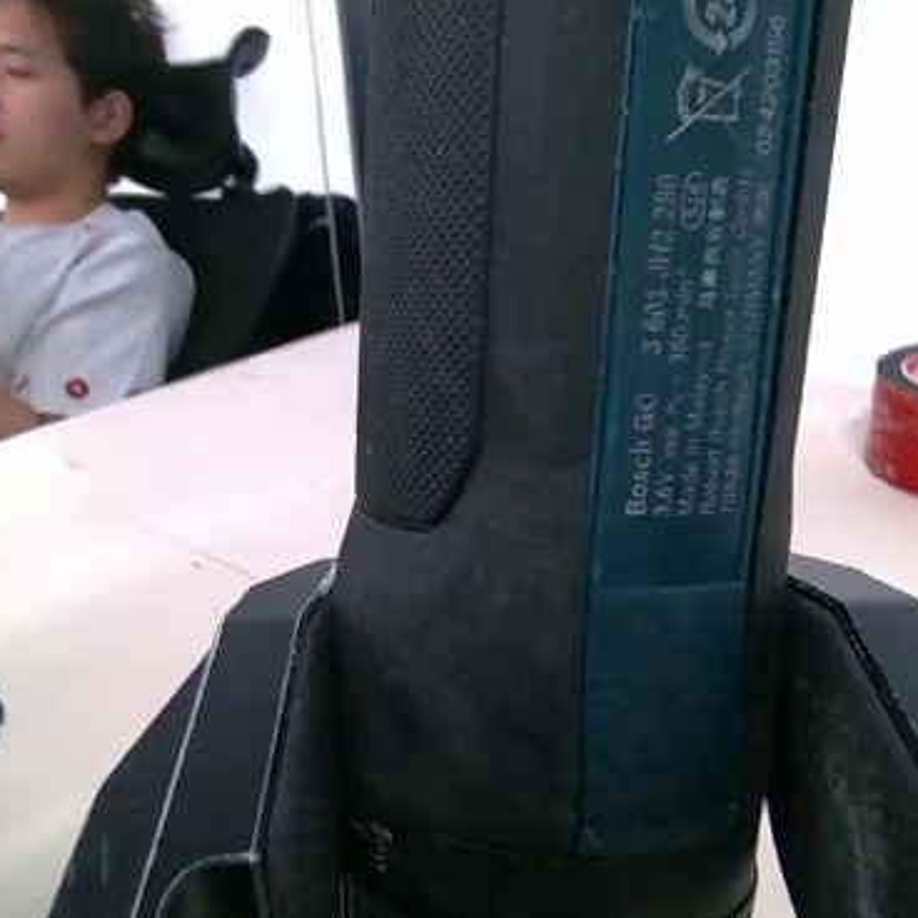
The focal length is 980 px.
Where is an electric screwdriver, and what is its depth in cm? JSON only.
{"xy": [599, 130], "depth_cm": 6.3}
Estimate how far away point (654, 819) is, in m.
0.075
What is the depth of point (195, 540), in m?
0.474
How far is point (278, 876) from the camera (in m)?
0.062
